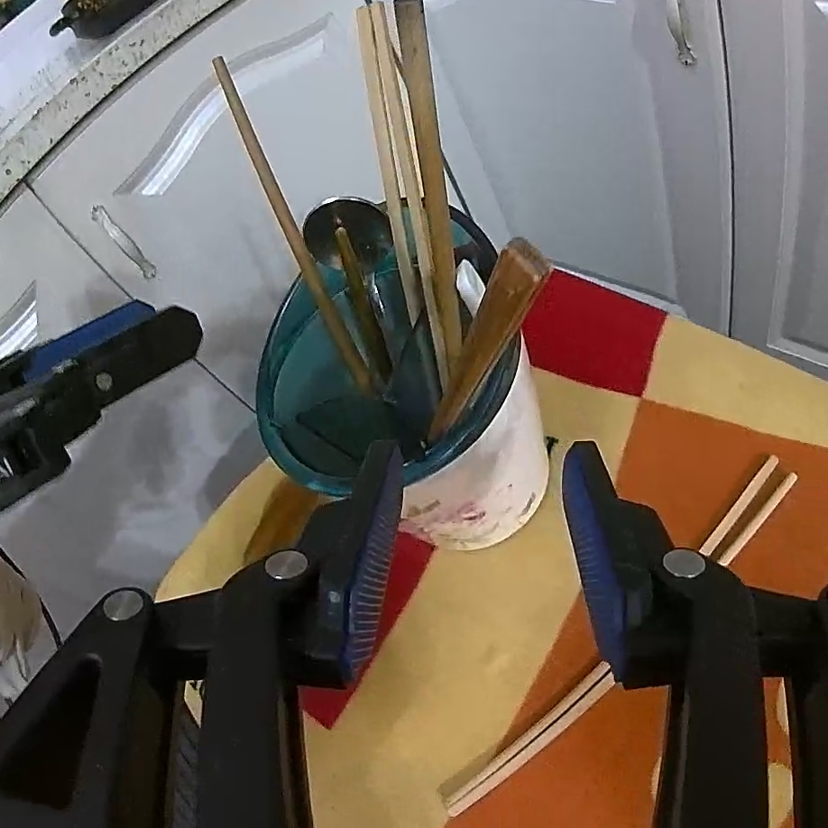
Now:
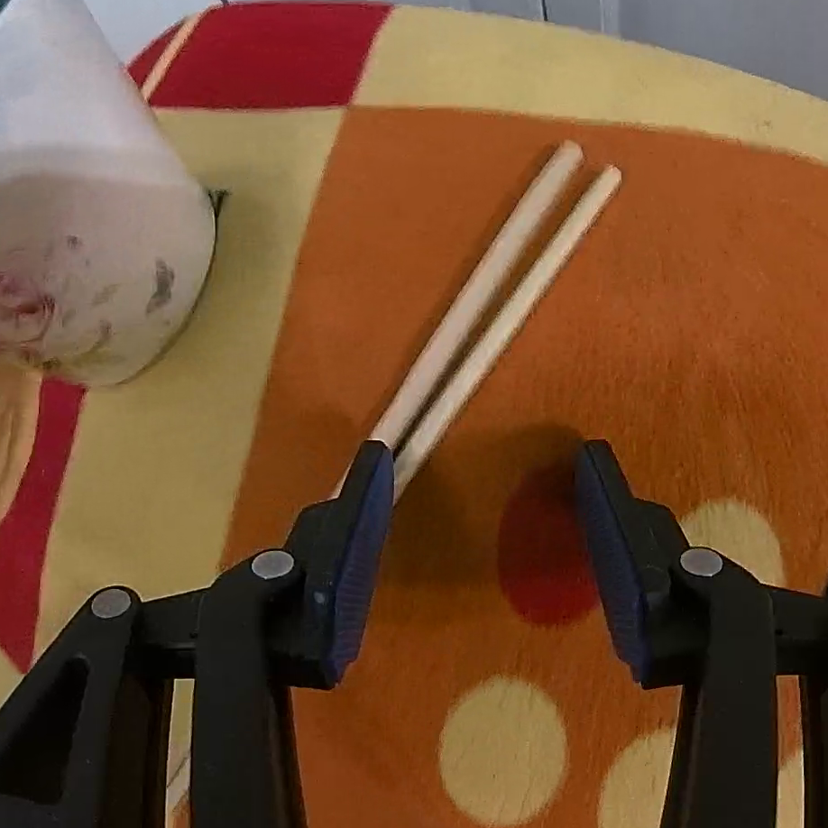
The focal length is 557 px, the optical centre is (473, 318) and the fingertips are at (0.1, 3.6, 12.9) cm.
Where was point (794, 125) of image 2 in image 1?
out of view
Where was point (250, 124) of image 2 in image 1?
[572, 392]
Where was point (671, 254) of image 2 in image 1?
[816, 527]
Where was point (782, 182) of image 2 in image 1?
out of view
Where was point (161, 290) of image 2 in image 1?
[527, 506]
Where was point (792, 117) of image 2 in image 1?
out of view
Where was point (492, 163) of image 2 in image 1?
[727, 459]
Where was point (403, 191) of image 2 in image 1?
[677, 468]
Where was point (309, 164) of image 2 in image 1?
[615, 435]
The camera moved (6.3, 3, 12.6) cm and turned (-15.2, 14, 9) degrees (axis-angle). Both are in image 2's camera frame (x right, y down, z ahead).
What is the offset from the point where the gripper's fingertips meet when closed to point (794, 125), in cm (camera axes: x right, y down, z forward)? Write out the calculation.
Match in image 1: out of view, so can't triangulate
Estimated depth ≈ 14.5 cm
Right of the camera ≈ 10.0 cm
Down from the camera ≈ -6.0 cm
From the fingertips = (right, down, depth) - fingertips = (10.0, -6.0, 14.5) - (0.1, 3.6, 12.9) = (9.9, -9.6, 1.6) cm
If I closed now, would that point be between the fingertips? no
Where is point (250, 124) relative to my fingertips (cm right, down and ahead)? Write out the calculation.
Match in image 1: (572, 392)
Lens distortion: too large to triangulate
Estimated depth ≈ 19.7 cm
Right of the camera ≈ -8.8 cm
Down from the camera ≈ -7.7 cm
From the fingertips = (right, down, depth) - fingertips = (-8.8, -7.7, 19.7) - (0.1, 3.6, 12.9) = (-8.9, -11.3, 6.8) cm
If I closed now, would that point be between the fingertips? no
